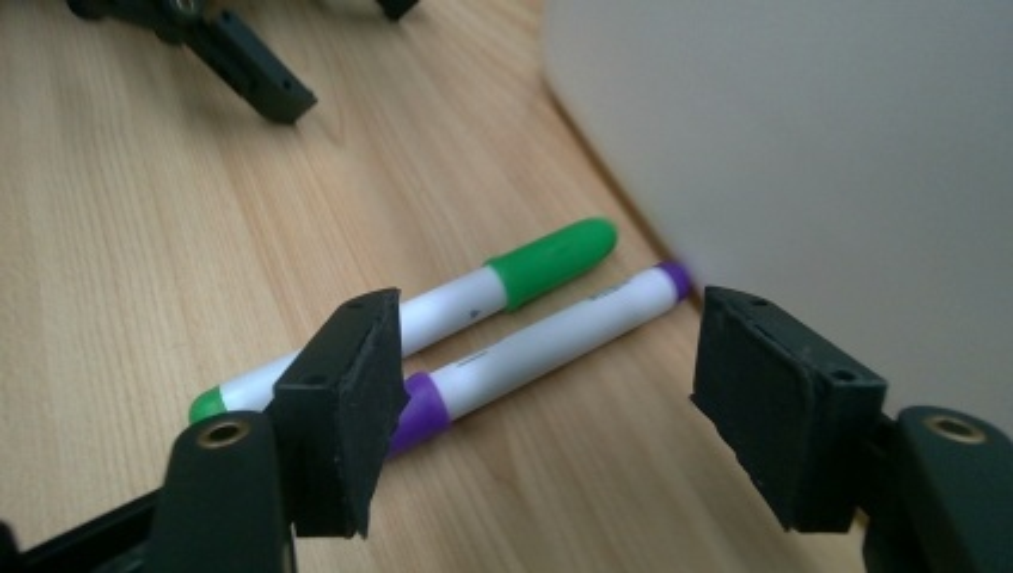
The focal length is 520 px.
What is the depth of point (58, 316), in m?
0.151
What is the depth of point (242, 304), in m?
0.160
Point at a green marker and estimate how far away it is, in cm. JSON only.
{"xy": [522, 273], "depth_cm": 15.8}
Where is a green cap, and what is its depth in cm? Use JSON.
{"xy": [553, 259], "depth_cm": 16.3}
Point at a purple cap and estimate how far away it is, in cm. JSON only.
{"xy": [424, 423], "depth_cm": 13.3}
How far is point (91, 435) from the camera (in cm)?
13.5
